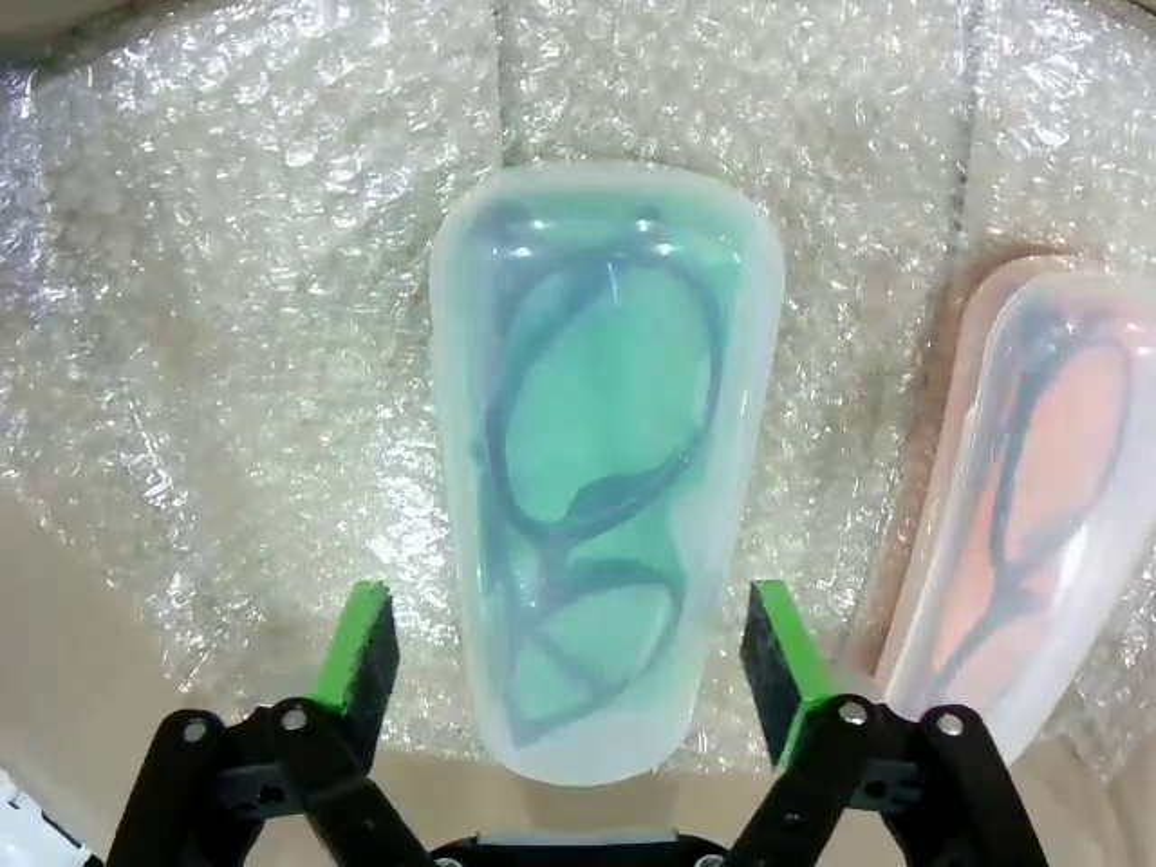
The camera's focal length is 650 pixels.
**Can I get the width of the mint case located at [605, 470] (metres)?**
About 0.072 m.

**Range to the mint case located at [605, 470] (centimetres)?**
About 14.0 cm.

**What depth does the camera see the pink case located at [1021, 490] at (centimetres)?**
About 12.3 cm.

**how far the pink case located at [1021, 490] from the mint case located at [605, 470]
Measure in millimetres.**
About 95 mm.

